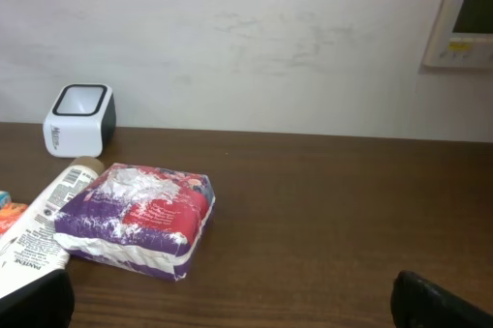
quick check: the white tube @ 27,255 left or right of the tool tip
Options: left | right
left
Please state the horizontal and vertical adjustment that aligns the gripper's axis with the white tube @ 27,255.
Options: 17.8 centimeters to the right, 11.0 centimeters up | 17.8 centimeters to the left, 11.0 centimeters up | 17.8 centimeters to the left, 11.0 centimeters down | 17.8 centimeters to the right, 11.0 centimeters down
17.8 centimeters to the left, 11.0 centimeters down
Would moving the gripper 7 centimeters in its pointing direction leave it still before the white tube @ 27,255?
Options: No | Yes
Yes
